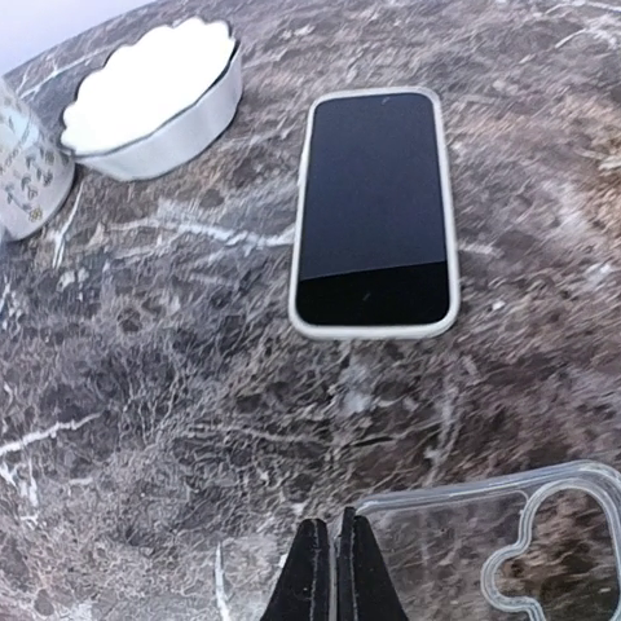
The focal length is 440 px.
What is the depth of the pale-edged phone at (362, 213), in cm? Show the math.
Physical span ≈ 7.6 cm
Endpoints: (298, 213), (452, 213)
Span in the image = 452 − 298 = 154 px
Depth = focal length × physical span ÷ span in the image = 440 × 7.6 ÷ 154 = 21.7 cm
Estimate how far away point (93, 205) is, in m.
0.27
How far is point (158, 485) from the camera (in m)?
0.19
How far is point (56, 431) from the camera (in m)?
0.21
